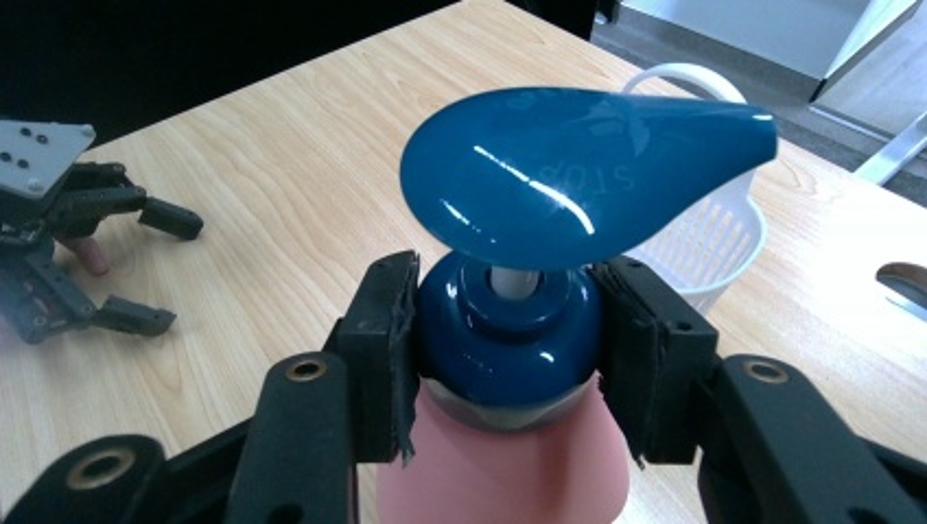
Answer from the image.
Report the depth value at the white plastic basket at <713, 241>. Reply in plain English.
It's roughly 0.271 m from the lens.
